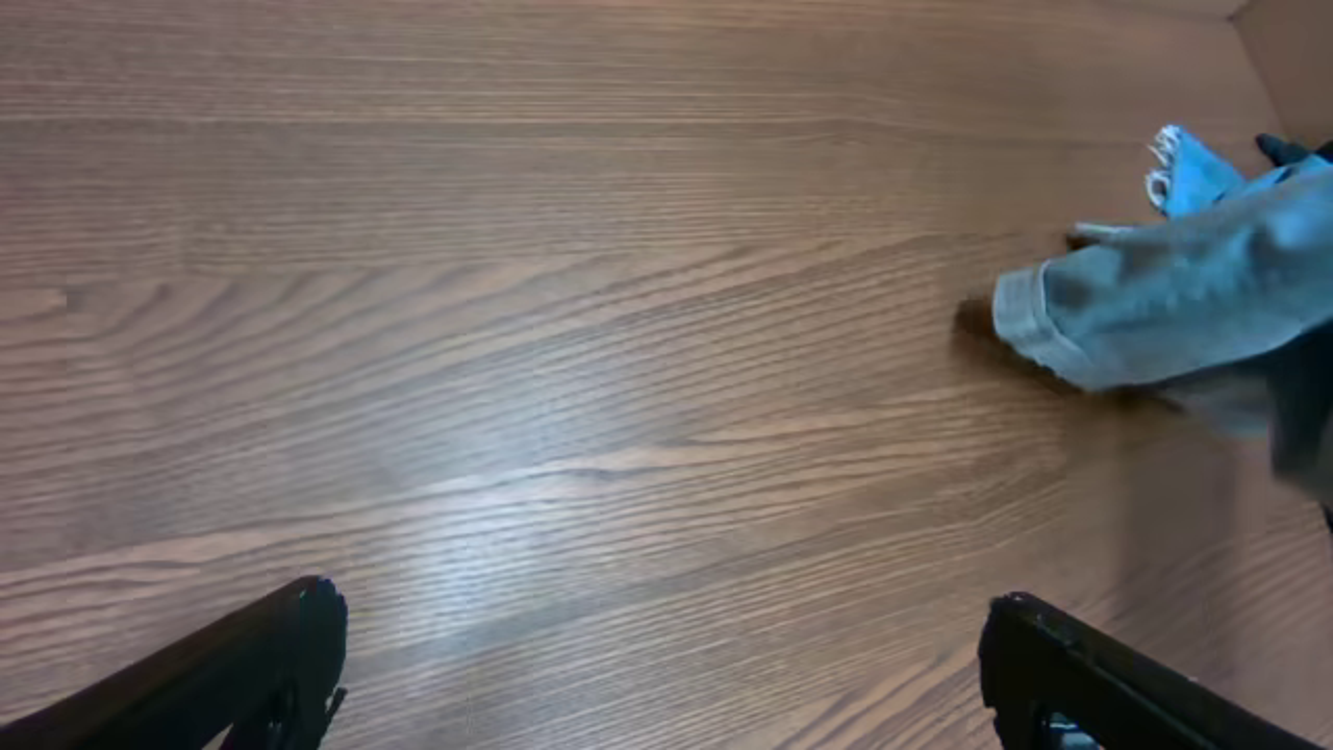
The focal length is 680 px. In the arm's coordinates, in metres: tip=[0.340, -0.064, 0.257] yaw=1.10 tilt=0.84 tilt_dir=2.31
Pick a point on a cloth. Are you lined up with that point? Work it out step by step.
Cloth: at (1181, 309)
Spot straight below the gripper: (468, 602)
Error right in the picture ~ 0.378 m
Error up in the picture ~ 0.165 m
Picture right, in the arm's axes = (cos(yaw), sin(yaw)) = (cos(1.10), sin(1.10)) = (0.454, 0.891)
Picture up, in the arm's axes = (-sin(yaw), cos(yaw)) = (-0.891, 0.454)
Move = error right * picture right + error up * picture up = 0.378 * (0.454, 0.891) + 0.165 * (-0.891, 0.454) = (0.025, 0.412) m
Goal = tip + move = (0.340, -0.064) + (0.025, 0.412) = (0.365, 0.348) m
Distance to move = sqrt(0.025**2 + 0.412**2) = 0.413 m
Lined up (within 0.02 m)? 0.413 >= 0.02, so no
